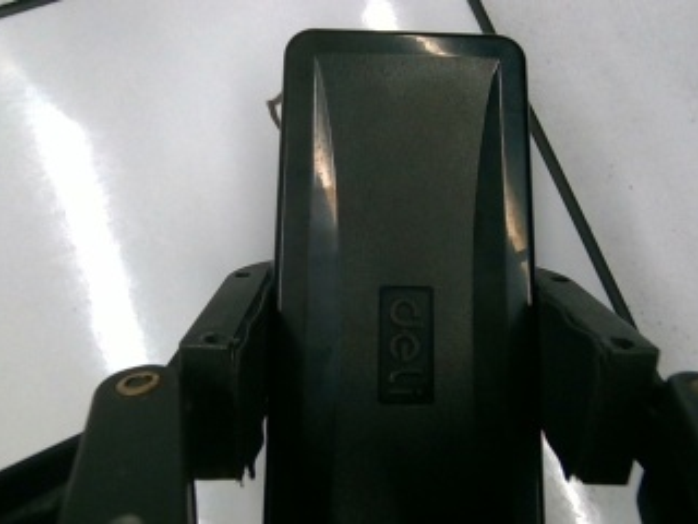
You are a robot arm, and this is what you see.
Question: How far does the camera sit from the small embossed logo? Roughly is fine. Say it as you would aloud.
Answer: Seven centimetres

